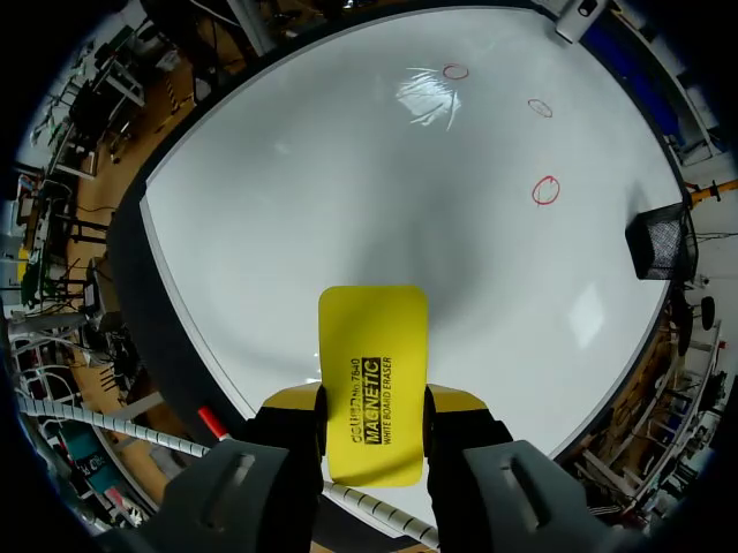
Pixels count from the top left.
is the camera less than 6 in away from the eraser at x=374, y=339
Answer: yep
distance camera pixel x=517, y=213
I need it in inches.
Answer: Somewhere near 7.0 in.
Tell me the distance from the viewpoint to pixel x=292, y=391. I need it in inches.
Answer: It's roughly 3.4 in from the lens.
